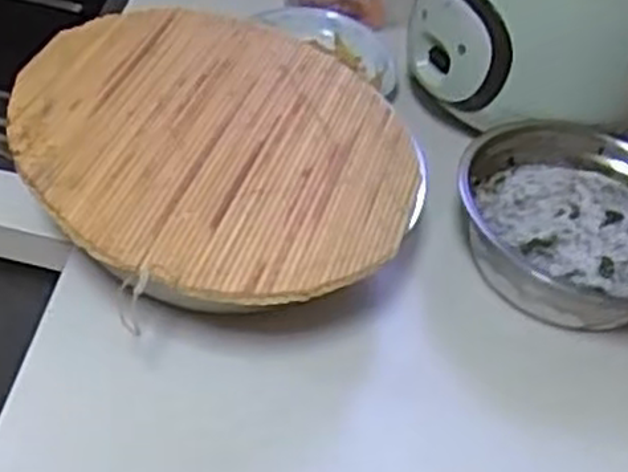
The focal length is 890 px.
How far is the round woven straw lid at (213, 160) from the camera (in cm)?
71.8
